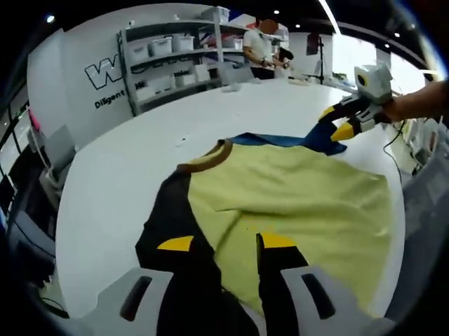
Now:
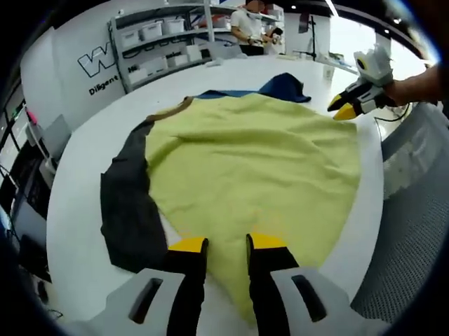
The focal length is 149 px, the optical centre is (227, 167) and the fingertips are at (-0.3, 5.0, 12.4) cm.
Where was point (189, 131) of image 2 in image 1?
[250, 203]
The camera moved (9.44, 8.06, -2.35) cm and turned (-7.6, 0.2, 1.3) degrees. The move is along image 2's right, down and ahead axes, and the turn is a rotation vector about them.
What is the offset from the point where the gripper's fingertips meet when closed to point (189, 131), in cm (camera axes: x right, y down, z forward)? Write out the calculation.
Same point in image 1: (250, 203)
Lens distortion: small
Without the rotation = (250, 203) rotated by (7.6, -0.2, -1.3) degrees = (250, 182)
Parallax in x = 250 - 189 = 61 px
Pixels from centre = 250 - 227 = 23 px
Depth = (focal length * move right - pixels from centre * move ahead) / parallax = (149 * 9.44 - 23 * (-2.35)) / 61 = (1406.56 - (-54.05)) / 61 = 1460.61 / 61 = 23.9 cm
Right of the camera ~ -6.4 cm
Down from the camera ~ -6.0 cm
Offset = (right, down, depth) - fingertips = (-6.4, -6.0, 23.9) - (-0.3, 5.0, 12.4) = (-6.1, -11.0, 11.5) cm
Is that point where the fingertips would close? no
